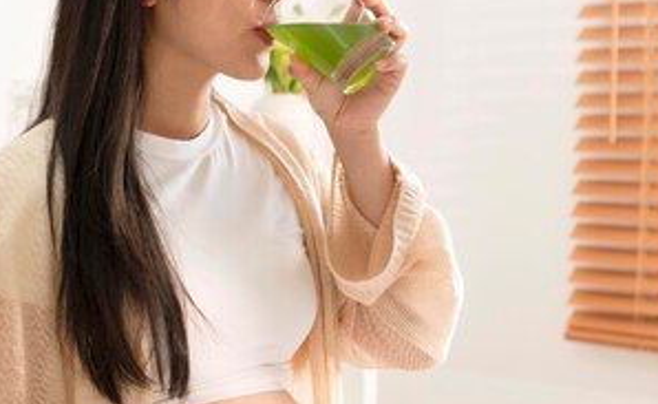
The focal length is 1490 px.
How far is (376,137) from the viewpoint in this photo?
1.67 m

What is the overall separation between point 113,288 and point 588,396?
5.69 ft

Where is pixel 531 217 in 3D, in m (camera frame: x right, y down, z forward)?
(0.42, 0.03, 3.08)

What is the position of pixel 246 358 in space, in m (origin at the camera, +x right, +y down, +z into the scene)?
(-0.09, 0.17, 1.62)

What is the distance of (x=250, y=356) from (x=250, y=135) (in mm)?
262

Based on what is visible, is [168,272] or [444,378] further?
[444,378]

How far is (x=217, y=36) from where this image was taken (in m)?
1.56

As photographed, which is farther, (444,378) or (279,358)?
(444,378)

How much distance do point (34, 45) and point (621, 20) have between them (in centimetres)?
114

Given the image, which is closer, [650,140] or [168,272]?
[168,272]

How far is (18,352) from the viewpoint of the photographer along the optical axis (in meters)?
1.46

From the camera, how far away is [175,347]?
152 cm

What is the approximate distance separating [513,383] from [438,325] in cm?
144

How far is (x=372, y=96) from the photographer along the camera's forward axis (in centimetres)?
163

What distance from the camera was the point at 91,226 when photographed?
149 centimetres

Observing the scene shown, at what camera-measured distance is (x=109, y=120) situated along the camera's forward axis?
5.04ft

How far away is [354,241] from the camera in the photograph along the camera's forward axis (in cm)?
171

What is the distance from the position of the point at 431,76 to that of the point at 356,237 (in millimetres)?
1565

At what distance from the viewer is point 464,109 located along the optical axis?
3183 mm

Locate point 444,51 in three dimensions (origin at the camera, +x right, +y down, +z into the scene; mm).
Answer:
(250, -323, 3214)

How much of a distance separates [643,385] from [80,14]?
174cm
